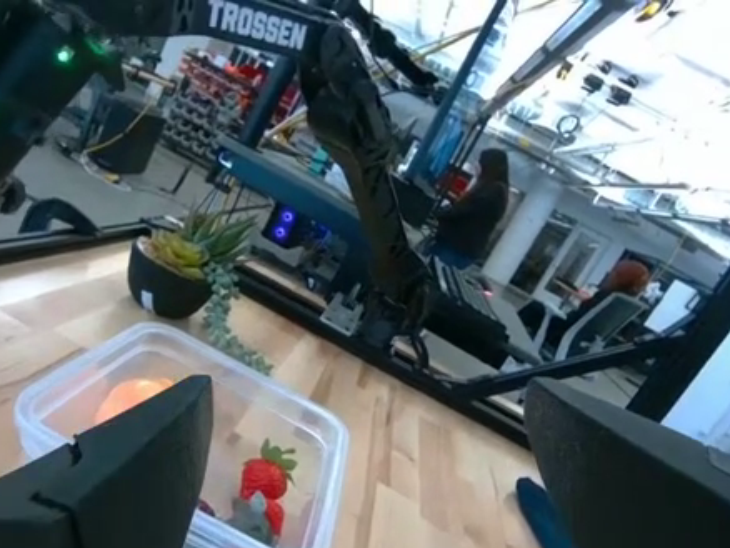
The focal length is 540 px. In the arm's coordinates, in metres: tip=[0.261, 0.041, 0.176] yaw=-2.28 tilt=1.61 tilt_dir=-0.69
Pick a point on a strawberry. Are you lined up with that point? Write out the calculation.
Strawberry: pixel (269, 468)
Where the gripper would land if lowered vertically: below the picture
Gap right in the picture ≈ 0.030 m
Gap up in the picture ≈ 0.208 m
Picture right, in the arm's axes = (cos(yaw), sin(yaw)) = (cos(-2.28), sin(-2.28)) = (-0.651, -0.759)
Picture up, in the arm's axes = (-sin(yaw), cos(yaw)) = (0.759, -0.651)
Move = gap right * picture right + gap up * picture up = 0.030 * (-0.651, -0.759) + 0.208 * (0.759, -0.651) = (0.138, -0.158) m
New position = tip + move = (0.261, 0.041) + (0.138, -0.158) = (0.399, -0.117) m
Distance to move = sqrt(0.138^2 + (-0.158)^2) = 0.210 m
Lined up (within 0.02 m)? 0.210 >= 0.02, so no
